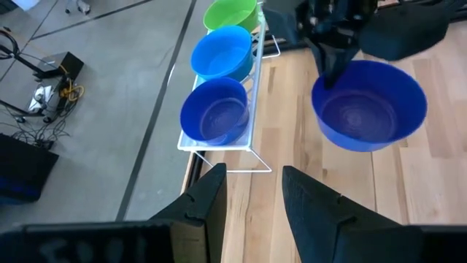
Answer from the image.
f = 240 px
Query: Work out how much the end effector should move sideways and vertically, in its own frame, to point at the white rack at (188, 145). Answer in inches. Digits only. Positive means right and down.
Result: (-3.6, 4.1)
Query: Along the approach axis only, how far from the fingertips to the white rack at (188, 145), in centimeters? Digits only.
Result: 28.0
